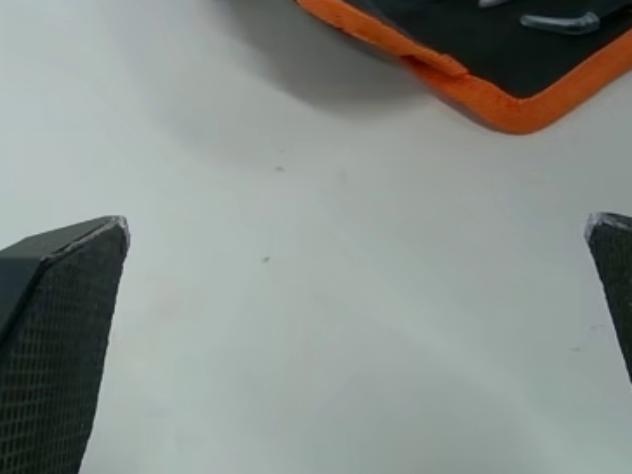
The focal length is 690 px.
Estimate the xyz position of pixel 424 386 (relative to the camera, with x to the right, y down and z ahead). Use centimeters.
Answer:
(2.2, 3.0, 14.0)

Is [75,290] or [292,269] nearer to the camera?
[75,290]

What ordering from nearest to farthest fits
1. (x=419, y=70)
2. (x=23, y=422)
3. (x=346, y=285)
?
(x=23, y=422) → (x=346, y=285) → (x=419, y=70)

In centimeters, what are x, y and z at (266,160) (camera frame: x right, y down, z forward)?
(-1.3, -2.0, 17.7)

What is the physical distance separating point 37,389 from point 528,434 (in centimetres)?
9.3

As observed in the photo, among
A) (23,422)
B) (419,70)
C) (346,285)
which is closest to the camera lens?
(23,422)

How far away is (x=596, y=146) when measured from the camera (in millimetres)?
183

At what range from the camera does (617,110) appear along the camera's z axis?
0.625ft

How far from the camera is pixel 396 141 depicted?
0.18 metres

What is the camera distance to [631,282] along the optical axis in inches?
3.62

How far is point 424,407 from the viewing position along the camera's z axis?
137 mm

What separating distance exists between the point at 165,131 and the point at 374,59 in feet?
0.22

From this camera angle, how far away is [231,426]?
13.5cm

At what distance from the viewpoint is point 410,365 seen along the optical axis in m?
0.14

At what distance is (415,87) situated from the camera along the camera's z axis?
0.646 feet

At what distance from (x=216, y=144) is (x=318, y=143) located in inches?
1.09

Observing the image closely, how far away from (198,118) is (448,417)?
102 mm

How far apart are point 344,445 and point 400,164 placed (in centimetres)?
7.8

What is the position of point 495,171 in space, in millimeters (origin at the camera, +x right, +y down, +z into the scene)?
(47, -18, 179)

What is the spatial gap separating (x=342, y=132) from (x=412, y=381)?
7.4 centimetres

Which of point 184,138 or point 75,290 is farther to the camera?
point 184,138

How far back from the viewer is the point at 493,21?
0.21m

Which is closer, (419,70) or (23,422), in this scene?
(23,422)
